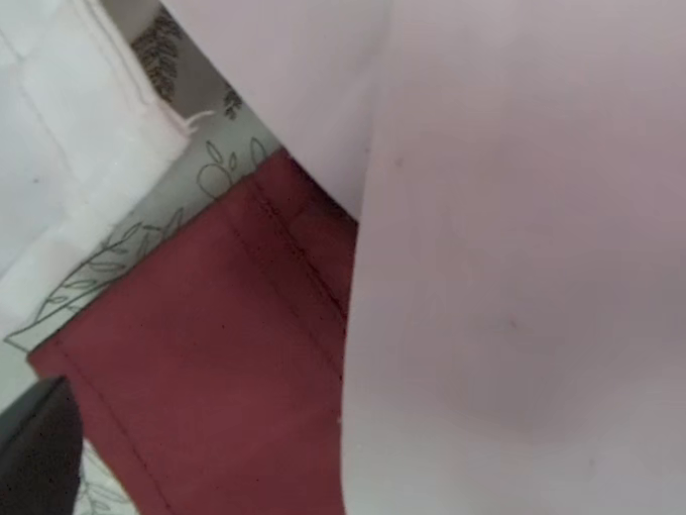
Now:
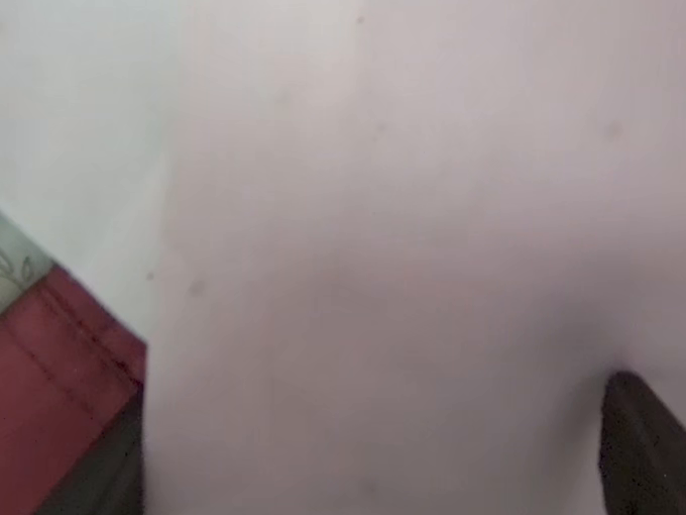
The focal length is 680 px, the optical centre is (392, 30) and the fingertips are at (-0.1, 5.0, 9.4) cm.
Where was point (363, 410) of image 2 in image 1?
[505, 260]
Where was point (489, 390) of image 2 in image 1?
[596, 254]
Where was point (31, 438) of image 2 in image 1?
[233, 288]
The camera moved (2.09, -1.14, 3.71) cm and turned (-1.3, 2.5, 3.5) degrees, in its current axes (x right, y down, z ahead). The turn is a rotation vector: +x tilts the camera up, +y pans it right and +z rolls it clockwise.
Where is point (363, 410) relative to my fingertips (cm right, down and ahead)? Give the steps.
Match in image 1: (505, 260)
Lens distortion: small
With the camera's turn undone = (505, 260) rotated by (1.3, -2.5, -3.5) degrees = (487, 235)
Shift in y = 235 - 410 = -175 px
Pixels from centre = 235 - 30 = 205 px
Depth = (focal length * move down - pixels from centre * move ahead) / shift = (680 * (-1.14) - 205 * 3.71) / (-175) = (-775.2 - 760.55) / (-175) = -1535.75 / (-175) = 8.8 cm
Right of the camera ≈ -0.4 cm
Down from the camera ≈ 4.6 cm
Offset = (right, down, depth) - fingertips = (-0.4, 4.6, 8.8) - (-0.1, 5.0, 9.4) = (-0.3, -0.4, -0.6) cm
Between the fingers? yes
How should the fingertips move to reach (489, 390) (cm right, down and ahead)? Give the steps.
Match in image 1: (596, 254)
Lens distortion: small
With the camera's turn undone = (596, 254) rotated by (1.3, -2.5, -3.5) degrees = (575, 223)
Shift in y = 223 - 390 = -167 px
Pixels from centre = 223 - 30 = 193 px
Depth = (focal length * move down - pixels from centre * move ahead) / shift = (680 * (-1.14) - 193 * 3.71) / (-167) = (-775.2 - 716.03) / (-167) = -1491.23 / (-167) = 8.9 cm
Right of the camera ≈ 1.3 cm
Down from the camera ≈ 4.4 cm
Offset = (right, down, depth) - fingertips = (1.3, 4.4, 8.9) - (-0.1, 5.0, 9.4) = (1.4, -0.6, -0.5) cm
Between the fingers? yes
